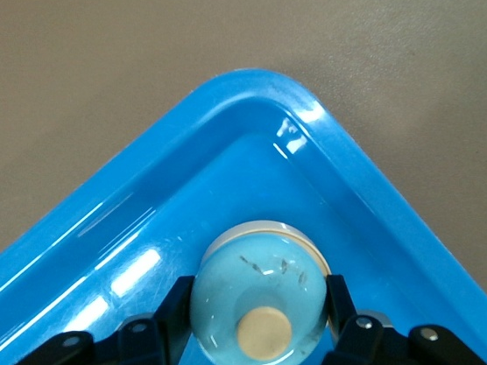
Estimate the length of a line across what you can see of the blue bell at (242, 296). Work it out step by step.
Real size ~ 5.6 cm
Endpoints: (191, 295), (326, 300)
Size in the image = sqrt((326 - 191)**2 + (300 - 295)**2) = 135 px
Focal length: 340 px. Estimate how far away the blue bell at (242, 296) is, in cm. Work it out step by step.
Depth = focal length * real size / size in the image = 340 * 5.6 / 135 = 14.1 cm
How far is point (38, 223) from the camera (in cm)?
13.8
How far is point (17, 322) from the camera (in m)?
0.165
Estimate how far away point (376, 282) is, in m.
0.174
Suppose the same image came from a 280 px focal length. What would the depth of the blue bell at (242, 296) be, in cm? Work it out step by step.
Depth = focal length * real size / size in the image = 280 * 5.6 / 135 = 11.6 cm
